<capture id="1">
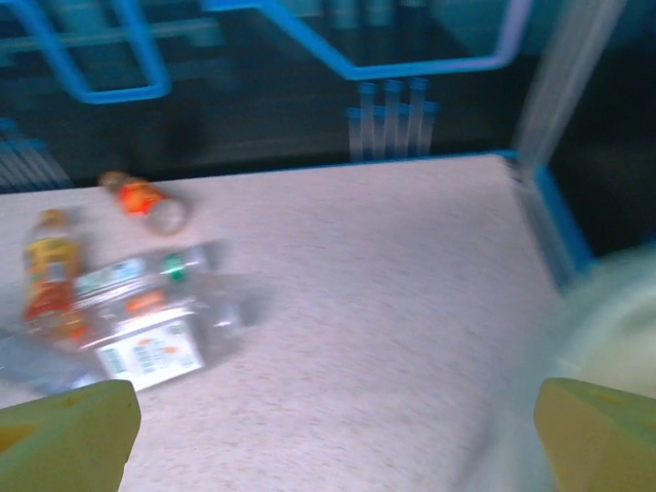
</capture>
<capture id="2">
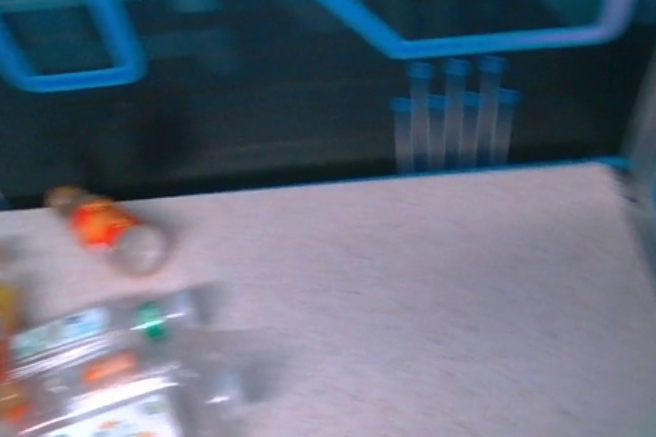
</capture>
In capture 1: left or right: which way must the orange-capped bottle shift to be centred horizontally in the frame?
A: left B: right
B: right
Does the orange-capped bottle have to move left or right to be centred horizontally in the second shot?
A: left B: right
B: right
